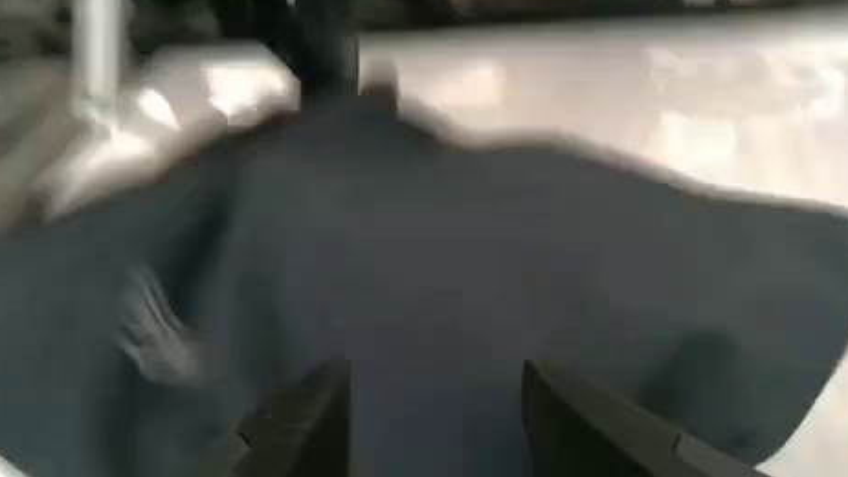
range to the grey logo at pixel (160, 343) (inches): 8.2
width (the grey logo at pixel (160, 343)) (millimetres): 21
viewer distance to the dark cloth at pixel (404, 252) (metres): 0.217
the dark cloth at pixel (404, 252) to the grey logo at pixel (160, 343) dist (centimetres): 9.2
